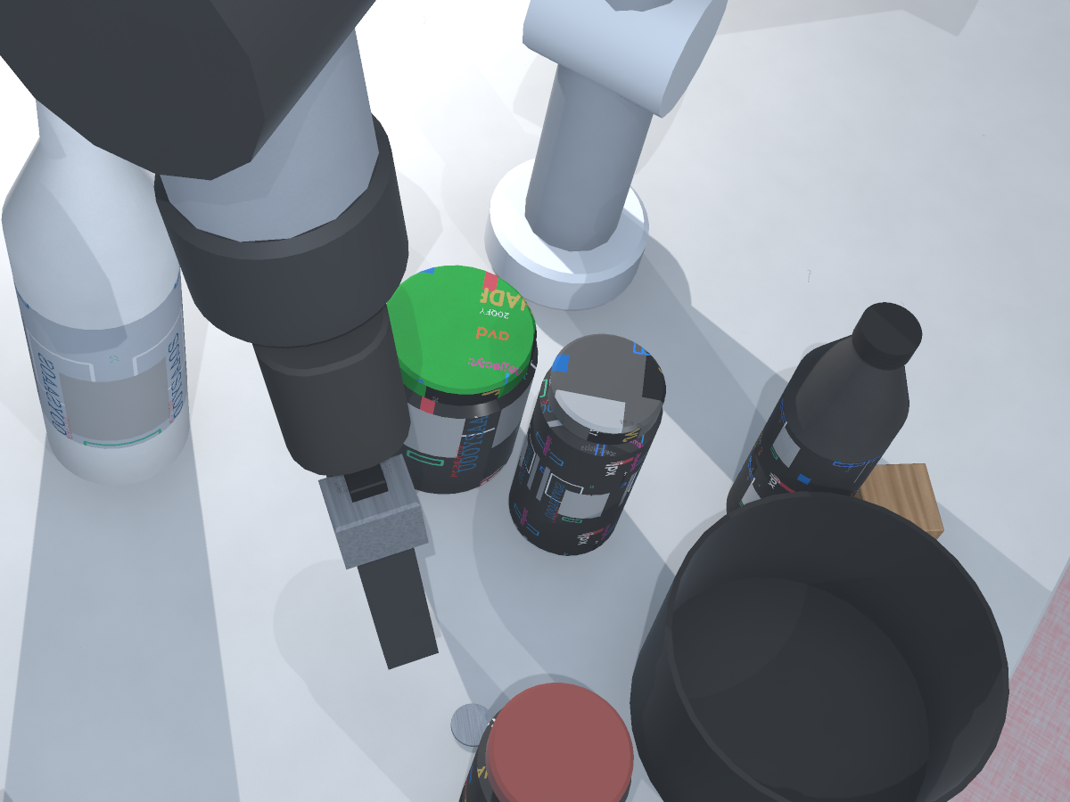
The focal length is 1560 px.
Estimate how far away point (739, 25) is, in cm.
109.9
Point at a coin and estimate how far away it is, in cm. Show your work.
Position in the image: (470, 724)
Endpoints: (459, 742), (478, 705)
Size in the image = √((478 - 459)² + (742 - 705)²) = 42 px
Real size ≈ 2.1 cm
Depth = focal length · real size / size in the image = 1560 · 2.1 / 42 = 78.0 cm
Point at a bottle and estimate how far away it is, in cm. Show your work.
Position in the image: (835, 412)
Endpoints: (783, 392), (885, 449)
Size in the image = √((885 - 783)² + (449 - 392)²) = 117 px
Real size ≈ 5.8 cm
Depth = focal length · real size / size in the image = 1560 · 5.8 / 117 = 77.3 cm
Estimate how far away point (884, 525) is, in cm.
80.1
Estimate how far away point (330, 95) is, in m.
0.36
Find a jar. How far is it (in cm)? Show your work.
Position in the image: (586, 443)
Endpoints: (530, 421), (640, 468)
Size in the image = √((640 - 530)² + (468 - 421)²) = 120 px
Real size ≈ 6.0 cm
Depth = focal length · real size / size in the image = 1560 · 6.0 / 120 = 78.0 cm
